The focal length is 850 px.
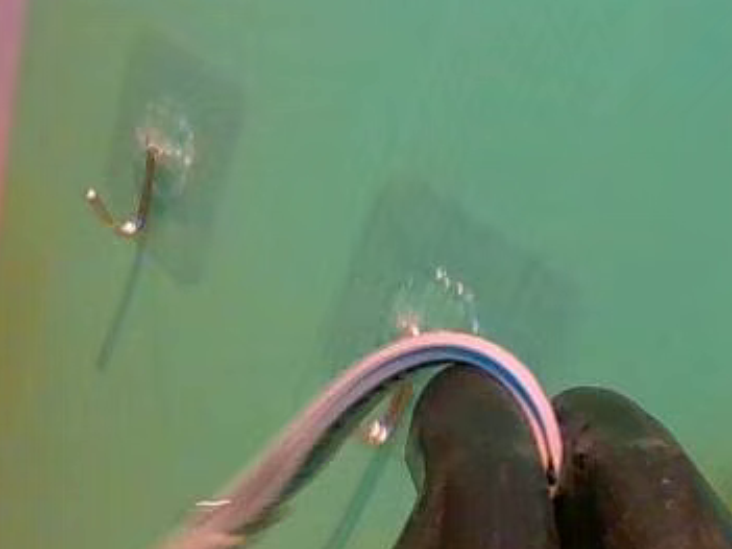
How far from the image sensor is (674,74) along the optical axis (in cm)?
14.2

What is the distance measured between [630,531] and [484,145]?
0.115m

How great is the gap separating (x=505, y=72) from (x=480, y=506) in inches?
4.62

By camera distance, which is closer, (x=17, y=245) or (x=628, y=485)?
(x=628, y=485)

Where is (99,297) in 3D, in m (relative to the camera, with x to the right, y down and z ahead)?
(-0.084, 0.008, 0.282)

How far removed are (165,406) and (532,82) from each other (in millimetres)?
147

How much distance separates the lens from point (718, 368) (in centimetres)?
13.4

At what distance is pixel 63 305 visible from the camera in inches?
11.85

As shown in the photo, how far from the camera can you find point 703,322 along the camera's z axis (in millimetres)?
136

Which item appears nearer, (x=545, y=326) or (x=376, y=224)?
(x=545, y=326)

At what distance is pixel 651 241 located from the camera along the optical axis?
14.4cm

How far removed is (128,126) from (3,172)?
0.328ft

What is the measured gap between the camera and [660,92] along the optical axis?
144 millimetres

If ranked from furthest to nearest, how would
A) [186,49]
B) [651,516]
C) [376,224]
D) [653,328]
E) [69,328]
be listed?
1. [69,328]
2. [186,49]
3. [376,224]
4. [653,328]
5. [651,516]

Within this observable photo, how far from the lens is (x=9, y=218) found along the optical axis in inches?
13.04

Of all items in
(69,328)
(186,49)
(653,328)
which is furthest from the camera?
(69,328)

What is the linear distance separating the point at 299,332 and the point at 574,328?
0.078 meters

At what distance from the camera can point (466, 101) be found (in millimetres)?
174

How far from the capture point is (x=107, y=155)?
0.905 ft

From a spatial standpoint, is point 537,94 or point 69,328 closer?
point 537,94

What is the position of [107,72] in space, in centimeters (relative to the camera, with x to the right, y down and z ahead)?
(-7.7, -6.0, 27.5)

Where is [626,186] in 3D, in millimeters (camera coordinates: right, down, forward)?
(46, -15, 148)

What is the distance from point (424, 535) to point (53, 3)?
27.6 centimetres
